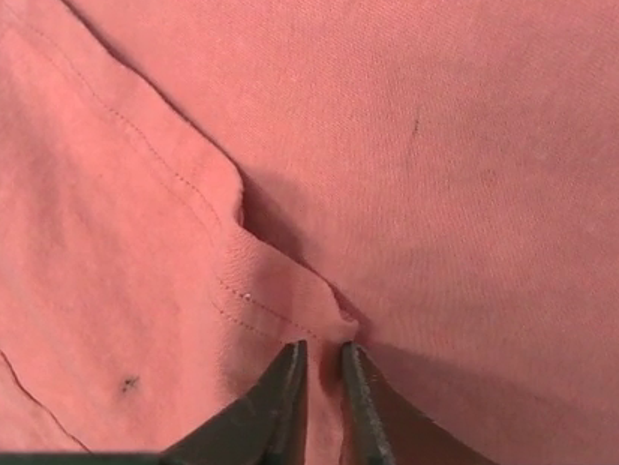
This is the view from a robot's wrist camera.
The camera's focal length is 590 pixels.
<question>Find the depth of the spot at pixel 528,65.</question>
<answer>4.8 inches</answer>
<question>Find the depth of the spot at pixel 284,38.</question>
<answer>6.0 inches</answer>
<question>Find the depth of the spot at pixel 51,434.</question>
<answer>9.2 inches</answer>
<question>Find the depth of the spot at pixel 281,368.</question>
<answer>4.8 inches</answer>
<question>Find the depth of the spot at pixel 310,36.</question>
<answer>5.8 inches</answer>
<question>Find the depth of the spot at pixel 433,71.</question>
<answer>5.2 inches</answer>
